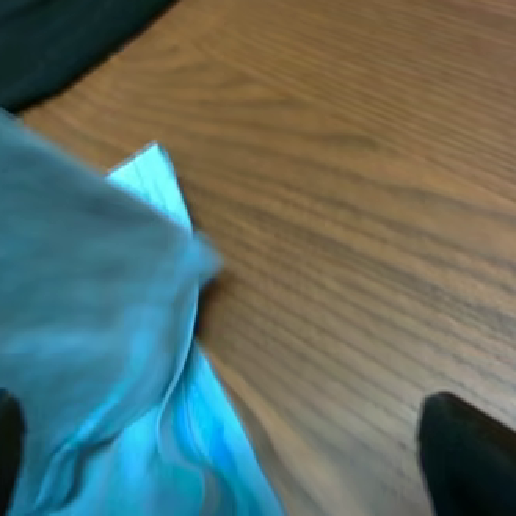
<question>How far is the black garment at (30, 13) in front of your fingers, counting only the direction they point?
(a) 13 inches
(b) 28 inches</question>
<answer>a</answer>
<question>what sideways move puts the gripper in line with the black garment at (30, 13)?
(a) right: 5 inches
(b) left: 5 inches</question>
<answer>b</answer>
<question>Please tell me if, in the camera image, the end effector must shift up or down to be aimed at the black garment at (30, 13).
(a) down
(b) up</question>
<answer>b</answer>
